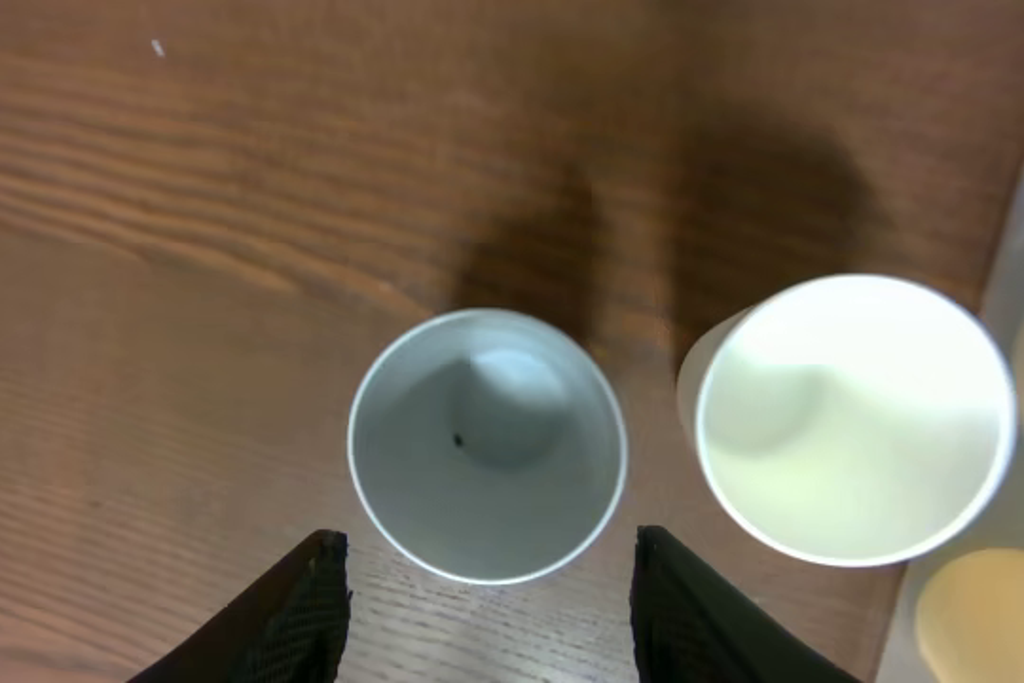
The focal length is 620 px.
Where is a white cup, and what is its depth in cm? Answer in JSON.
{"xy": [846, 386], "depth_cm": 22.6}
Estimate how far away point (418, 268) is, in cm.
25.6
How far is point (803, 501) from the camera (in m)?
0.192
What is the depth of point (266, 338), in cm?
26.5
